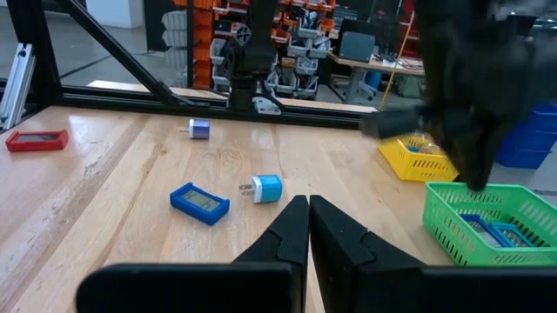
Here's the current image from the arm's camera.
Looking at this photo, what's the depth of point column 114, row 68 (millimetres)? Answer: The camera is 3325 mm from point column 114, row 68.
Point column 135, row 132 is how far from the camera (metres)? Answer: About 0.478 m.
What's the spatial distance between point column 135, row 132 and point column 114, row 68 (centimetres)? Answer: About 347.9 cm.
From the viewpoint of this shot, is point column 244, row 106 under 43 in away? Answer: yes
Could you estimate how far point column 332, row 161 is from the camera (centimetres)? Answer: Approximately 49.1 cm.
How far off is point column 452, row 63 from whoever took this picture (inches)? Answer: The camera is 8.9 in from point column 452, row 63.
